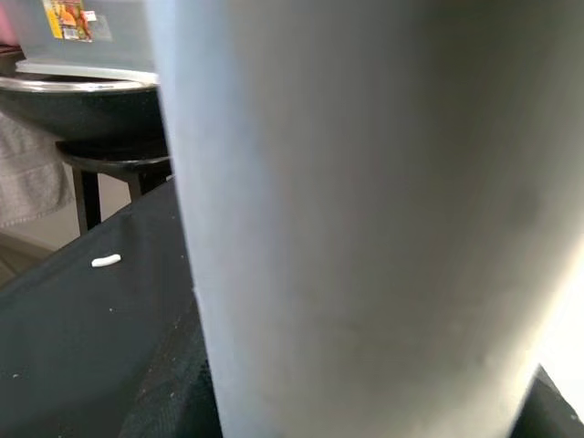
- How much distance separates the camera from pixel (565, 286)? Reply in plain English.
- The camera is separated from pixel (565, 286) by 56 mm.
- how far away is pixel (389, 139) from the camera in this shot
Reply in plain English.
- In camera coordinates, pixel (389, 139) has a depth of 44 mm.
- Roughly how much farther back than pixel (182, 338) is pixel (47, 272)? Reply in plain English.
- The distance from the camera to pixel (47, 272) exceeds that to pixel (182, 338) by 191 mm.
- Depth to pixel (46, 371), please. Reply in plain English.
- Pixel (46, 371) has a depth from the camera of 199 mm.
